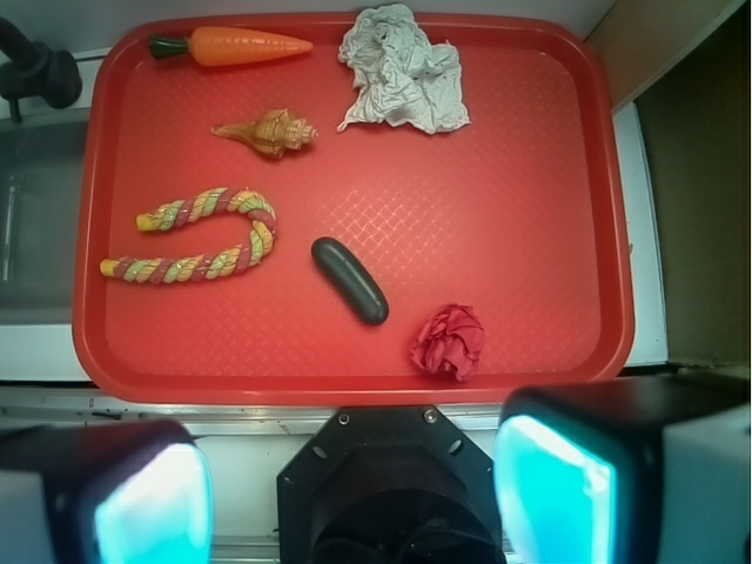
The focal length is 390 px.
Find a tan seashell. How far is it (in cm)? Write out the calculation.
Position in the image: (268, 133)
Endpoints: (260, 117), (272, 158)
Size in the image = sqrt((272 - 260)**2 + (158 - 117)**2) = 43 px
Actual size ~ 2.9 cm
Depth = focal length * actual size / size in the image = 390 * 2.9 / 43 = 26.3 cm
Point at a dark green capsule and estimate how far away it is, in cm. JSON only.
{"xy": [351, 280], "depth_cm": 25.8}
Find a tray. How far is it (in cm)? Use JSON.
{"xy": [530, 212], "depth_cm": 27.9}
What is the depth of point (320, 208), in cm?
27.7
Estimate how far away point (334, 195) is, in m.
0.278
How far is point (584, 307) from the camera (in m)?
0.273
